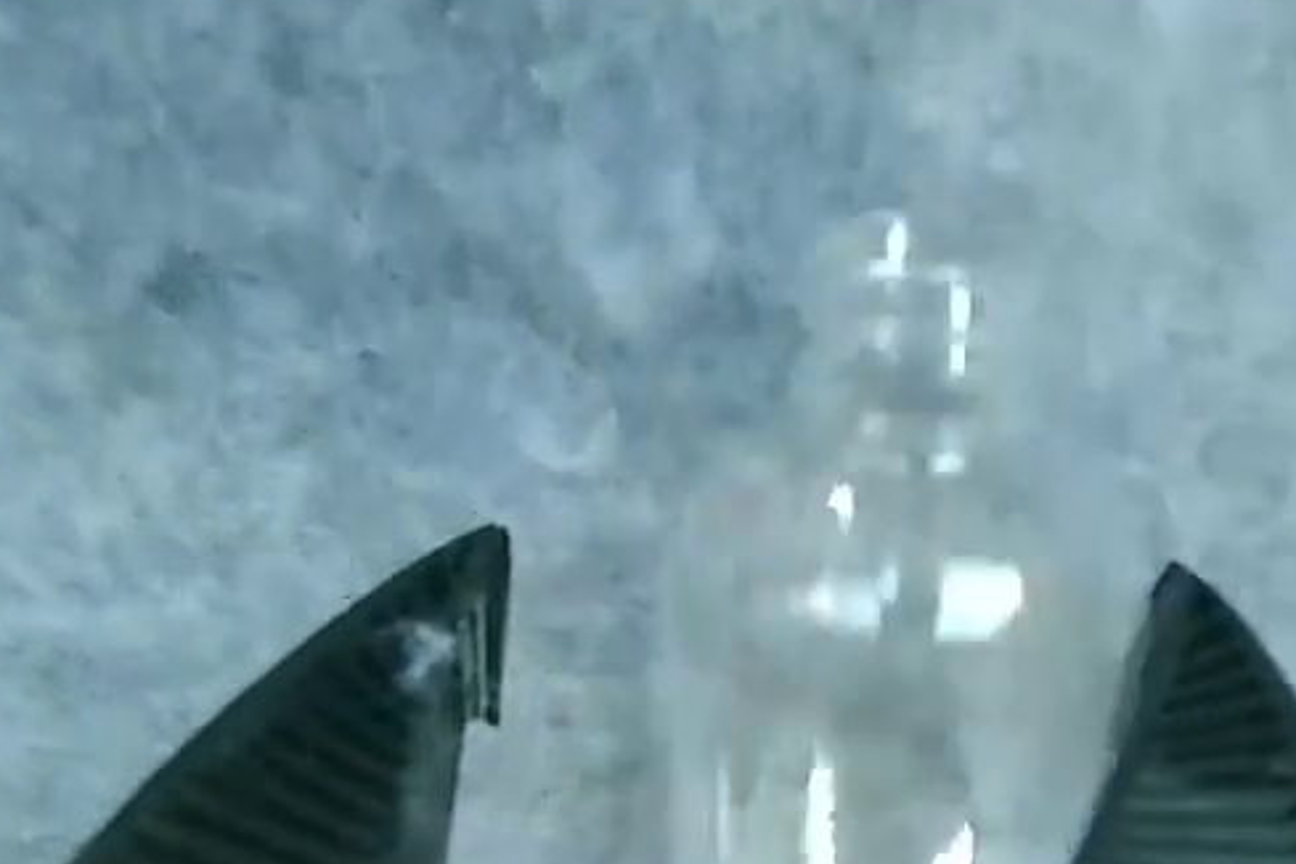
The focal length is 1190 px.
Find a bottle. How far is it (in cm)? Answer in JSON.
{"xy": [889, 677], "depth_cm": 13.2}
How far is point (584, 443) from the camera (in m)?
0.124
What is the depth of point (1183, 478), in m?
0.121
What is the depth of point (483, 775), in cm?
14.4
